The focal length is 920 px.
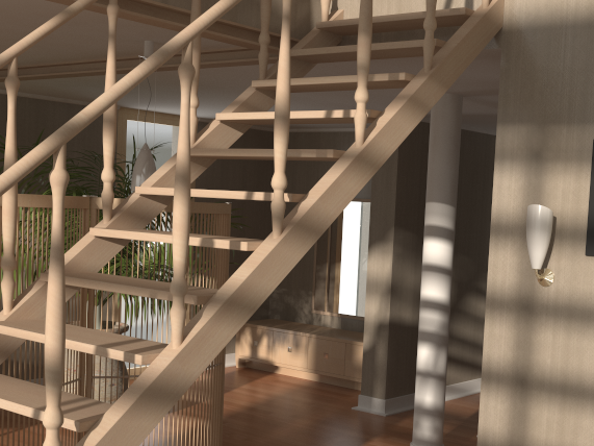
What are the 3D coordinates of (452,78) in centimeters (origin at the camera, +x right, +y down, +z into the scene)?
(65, -60, 384)

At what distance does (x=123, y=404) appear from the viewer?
8.88 feet

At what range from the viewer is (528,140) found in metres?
4.02

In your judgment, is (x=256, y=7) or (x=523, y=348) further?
(x=256, y=7)

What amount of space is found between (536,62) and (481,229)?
14.4ft

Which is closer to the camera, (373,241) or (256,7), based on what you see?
(256,7)

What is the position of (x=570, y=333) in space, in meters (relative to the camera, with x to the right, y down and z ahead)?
(1.18, 0.47, 3.86)

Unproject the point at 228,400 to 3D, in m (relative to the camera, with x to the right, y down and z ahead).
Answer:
(-0.57, 1.47, 7.67)

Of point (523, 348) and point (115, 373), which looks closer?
point (523, 348)

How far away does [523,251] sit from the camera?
4.02 metres

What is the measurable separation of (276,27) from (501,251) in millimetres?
1560

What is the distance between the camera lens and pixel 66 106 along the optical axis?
781cm

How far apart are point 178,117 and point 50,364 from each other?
633 centimetres

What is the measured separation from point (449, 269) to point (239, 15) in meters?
2.30

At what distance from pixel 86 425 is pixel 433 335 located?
3.52 meters

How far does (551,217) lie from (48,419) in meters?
2.25

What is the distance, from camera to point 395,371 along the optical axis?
7.42m

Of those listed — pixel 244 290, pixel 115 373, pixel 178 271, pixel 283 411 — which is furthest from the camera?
pixel 283 411

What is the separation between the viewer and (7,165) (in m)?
3.44

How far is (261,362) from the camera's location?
8963mm

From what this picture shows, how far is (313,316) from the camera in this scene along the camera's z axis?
9271 mm

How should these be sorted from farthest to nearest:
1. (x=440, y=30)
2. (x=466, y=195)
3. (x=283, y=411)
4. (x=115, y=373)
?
(x=466, y=195), (x=283, y=411), (x=115, y=373), (x=440, y=30)

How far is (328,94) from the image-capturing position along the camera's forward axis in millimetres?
6296
